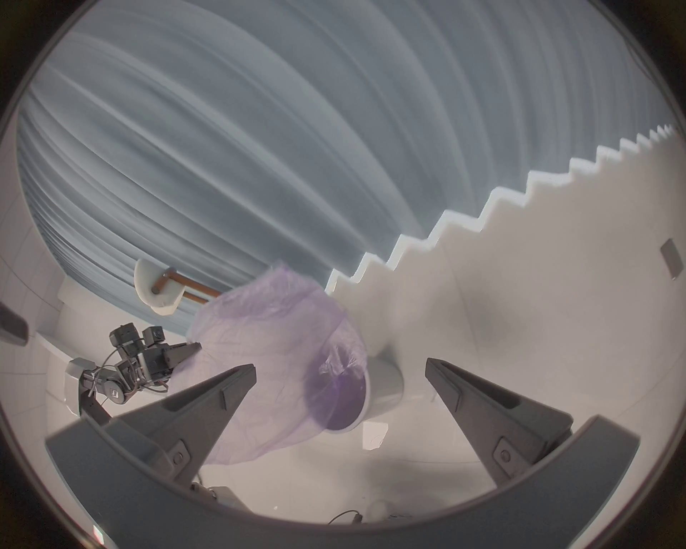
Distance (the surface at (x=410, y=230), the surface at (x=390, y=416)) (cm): 65.0
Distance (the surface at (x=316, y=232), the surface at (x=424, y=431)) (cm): 73.6
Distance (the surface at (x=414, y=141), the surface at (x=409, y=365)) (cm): 64.2
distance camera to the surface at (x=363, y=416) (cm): 33.6
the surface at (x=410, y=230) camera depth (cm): 68.2
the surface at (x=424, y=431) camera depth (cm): 38.8
